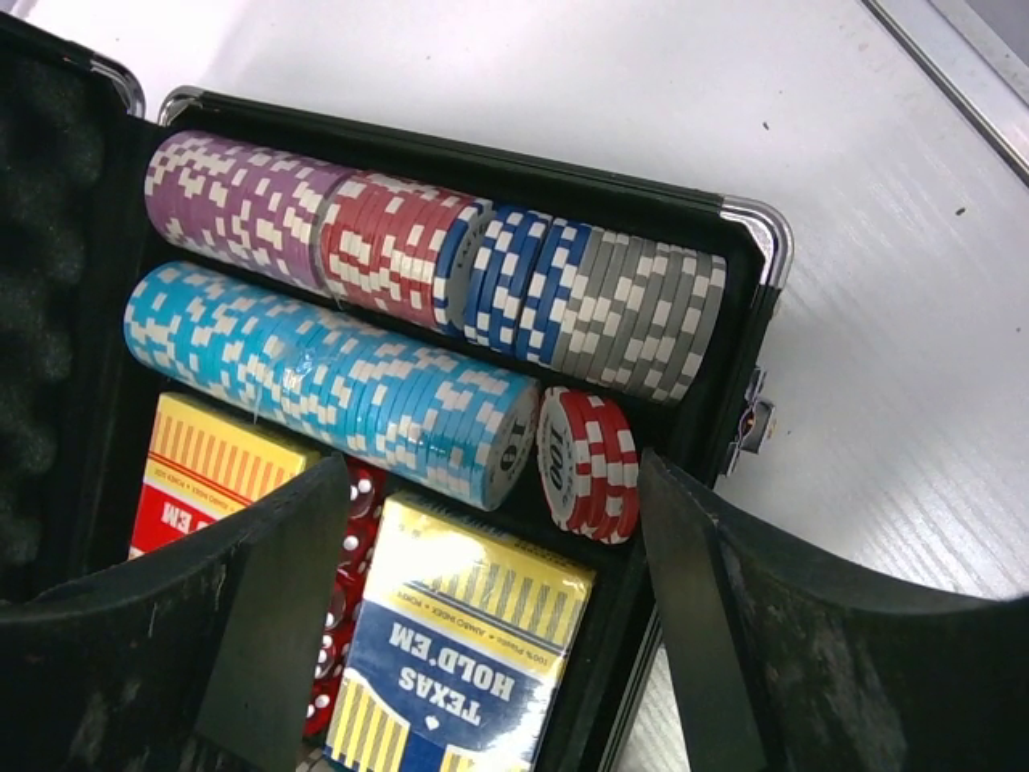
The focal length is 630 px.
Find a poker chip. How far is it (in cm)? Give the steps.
Position in the image: (351, 385)
Edge pixels: (308, 434), (349, 317)
Apparent size = √((349 − 308)² + (434 − 317)²) = 124 px
True size ≈ 3.7 cm
Distance = focal length × true size / apparent size = 630 × 3.7 / 124 = 18.8 cm
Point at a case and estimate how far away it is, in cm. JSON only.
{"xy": [76, 137], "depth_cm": 20.1}
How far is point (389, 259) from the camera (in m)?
0.168
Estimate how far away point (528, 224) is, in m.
0.162
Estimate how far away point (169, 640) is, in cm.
7.0
